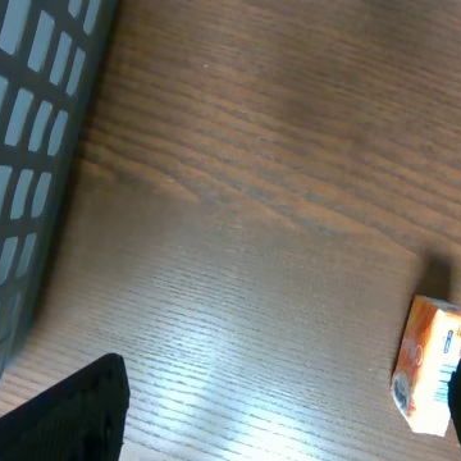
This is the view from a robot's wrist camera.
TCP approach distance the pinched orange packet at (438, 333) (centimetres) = 12.2
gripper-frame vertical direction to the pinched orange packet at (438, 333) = down
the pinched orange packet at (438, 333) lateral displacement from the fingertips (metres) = right: 0.090
